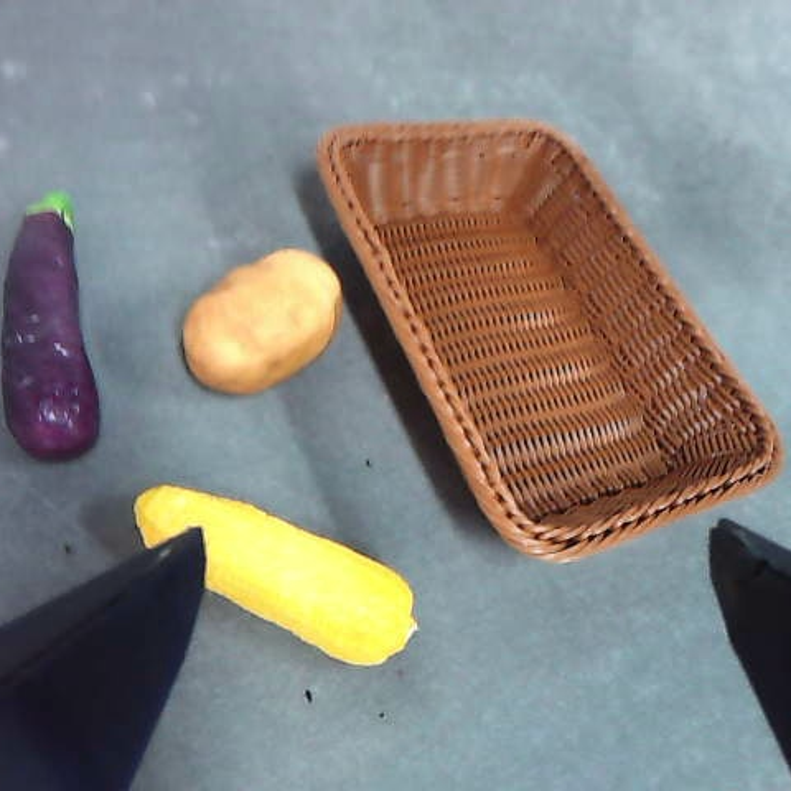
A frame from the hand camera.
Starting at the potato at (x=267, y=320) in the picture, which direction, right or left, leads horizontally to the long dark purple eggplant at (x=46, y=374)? left
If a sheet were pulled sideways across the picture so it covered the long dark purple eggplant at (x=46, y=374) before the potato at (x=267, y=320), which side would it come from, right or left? left
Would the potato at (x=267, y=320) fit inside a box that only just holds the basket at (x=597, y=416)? yes
